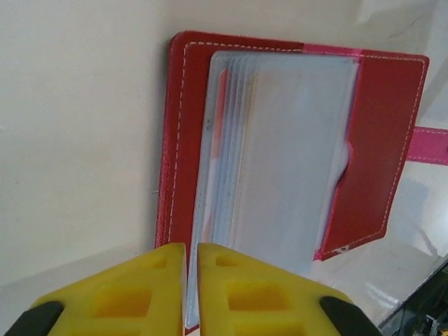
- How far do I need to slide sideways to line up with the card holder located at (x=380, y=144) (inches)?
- The TCP must translate sideways to align with the card holder located at (x=380, y=144), by 3.7 inches to the right.
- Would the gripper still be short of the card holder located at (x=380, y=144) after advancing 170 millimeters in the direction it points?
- No
